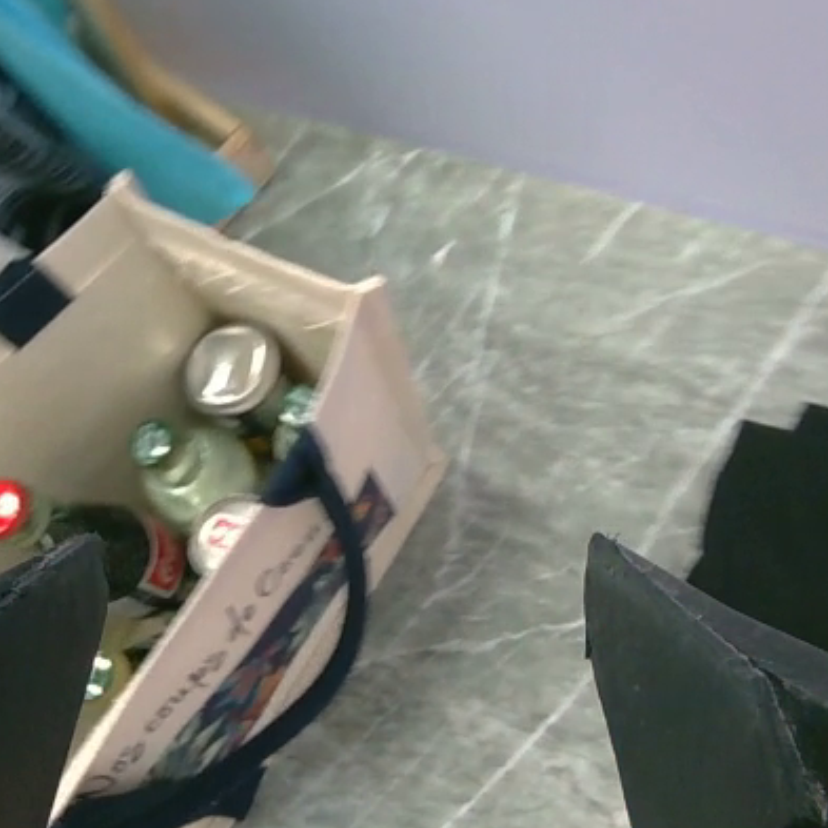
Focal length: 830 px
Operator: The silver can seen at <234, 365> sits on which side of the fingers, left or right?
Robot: left
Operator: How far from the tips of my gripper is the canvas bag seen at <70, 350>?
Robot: about 31.4cm
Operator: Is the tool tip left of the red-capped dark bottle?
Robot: no
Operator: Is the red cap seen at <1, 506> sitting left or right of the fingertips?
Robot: left
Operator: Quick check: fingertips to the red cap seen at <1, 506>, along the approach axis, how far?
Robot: about 12.7cm
